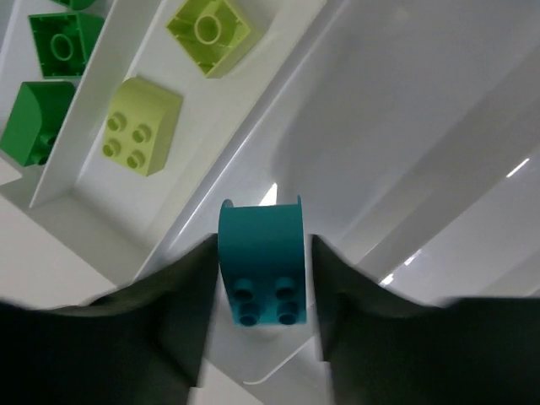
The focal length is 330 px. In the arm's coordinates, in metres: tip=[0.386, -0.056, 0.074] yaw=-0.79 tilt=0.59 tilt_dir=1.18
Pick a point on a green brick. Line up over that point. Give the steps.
Green brick: at (42, 103)
Where the gripper would land: (264, 242)
Error right in the picture ≈ -0.134 m
Error up in the picture ≈ 0.058 m
Picture right, in the arm's axes = (cos(yaw), sin(yaw)) = (cos(-0.79), sin(-0.79)) = (0.704, -0.710)
Picture up, in the arm's axes = (-sin(yaw), cos(yaw)) = (0.710, 0.704)
Move = error right · picture right + error up · picture up = -0.134 · (0.704, -0.710) + 0.058 · (0.710, 0.704) = (-0.053, 0.136) m
Target = tip + move = (0.386, -0.056) + (-0.053, 0.136) = (0.333, 0.080) m
Distance to move = √((-0.053)² + 0.136²) = 0.146 m
Already lined up (within 0.02 m)? 0.146 ≥ 0.02, so no
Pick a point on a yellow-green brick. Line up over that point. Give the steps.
Yellow-green brick: at (143, 109)
Where the gripper would land: (264, 242)
Error right in the picture ≈ -0.078 m
Error up in the picture ≈ 0.055 m
Picture right, in the arm's axes = (cos(yaw), sin(yaw)) = (cos(-0.79), sin(-0.79)) = (0.704, -0.710)
Picture up, in the arm's axes = (-sin(yaw), cos(yaw)) = (0.710, 0.704)
Move = error right · picture right + error up · picture up = -0.078 · (0.704, -0.710) + 0.055 · (0.710, 0.704) = (-0.016, 0.094) m
Target = tip + move = (0.386, -0.056) + (-0.016, 0.094) = (0.370, 0.038) m
Distance to move = √((-0.016)² + 0.094²) = 0.095 m
Already lined up (within 0.02 m)? 0.095 ≥ 0.02, so no
